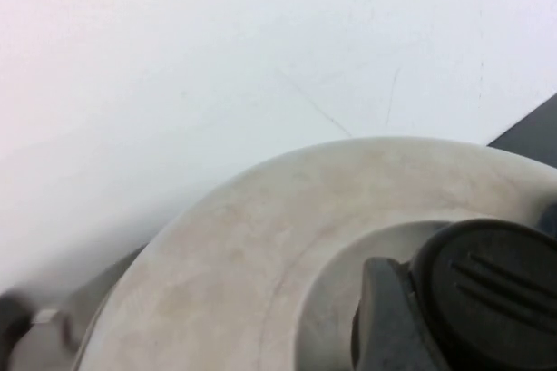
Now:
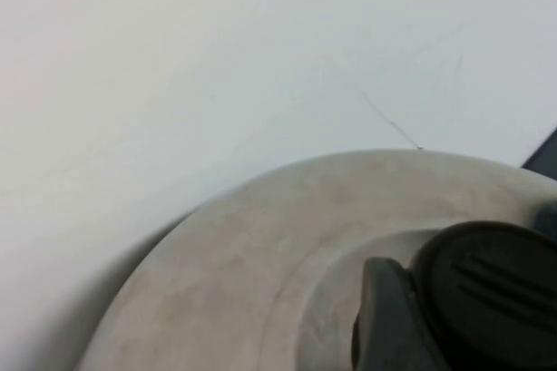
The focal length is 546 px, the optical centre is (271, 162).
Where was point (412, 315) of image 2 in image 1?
on the gripper
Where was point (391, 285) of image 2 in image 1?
on the gripper
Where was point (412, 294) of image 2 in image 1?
on the gripper
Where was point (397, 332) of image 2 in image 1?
on the gripper
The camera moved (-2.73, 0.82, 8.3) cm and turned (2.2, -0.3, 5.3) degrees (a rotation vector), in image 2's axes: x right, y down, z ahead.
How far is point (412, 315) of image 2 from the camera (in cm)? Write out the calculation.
Match in image 1: it moves with the camera, so can't triangulate
Depth: about 8.7 cm
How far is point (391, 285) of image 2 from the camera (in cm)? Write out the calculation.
Match in image 1: it moves with the camera, so can't triangulate
Depth: about 9.7 cm
